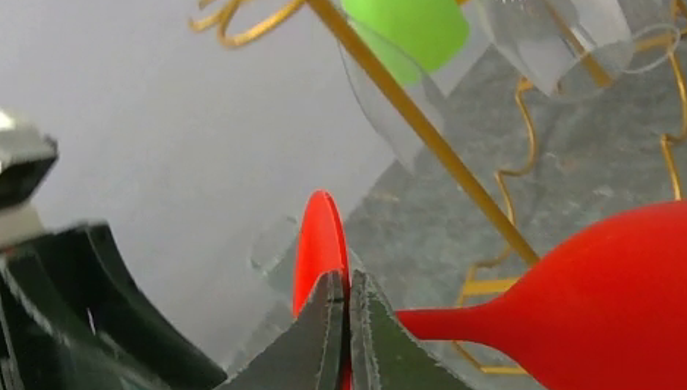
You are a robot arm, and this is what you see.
> Is pixel <633, 103> further away from the camera than pixel <437, 230>? Return a boolean.
false
> How much farther off is pixel <472, 87> than pixel <440, 12>?
31.9 cm
> Based on this photo, what's the distance between pixel <633, 103> and pixel <472, 87>?
24.1 cm
> What's the distance between pixel <440, 12> and pixel <592, 383>?
34.7 cm
> Which is more close to camera, pixel <592, 383> or pixel <276, 40>?
pixel <592, 383>
> Checking: how far is pixel <576, 355> from my camera right now?
17.2 cm
